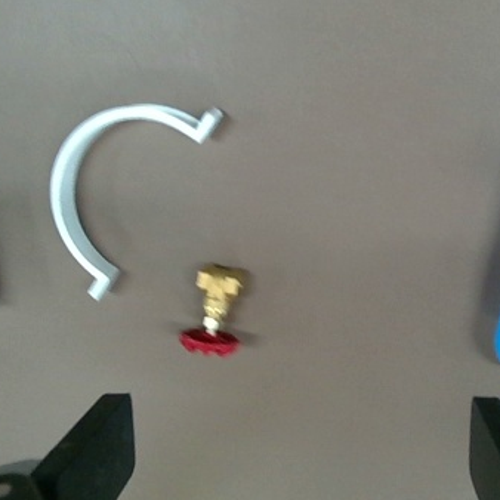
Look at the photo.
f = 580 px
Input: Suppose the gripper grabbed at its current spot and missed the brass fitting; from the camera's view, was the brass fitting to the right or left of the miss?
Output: left
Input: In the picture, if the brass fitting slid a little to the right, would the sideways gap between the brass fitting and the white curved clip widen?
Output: yes
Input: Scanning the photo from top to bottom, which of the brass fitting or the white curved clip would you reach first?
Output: the white curved clip
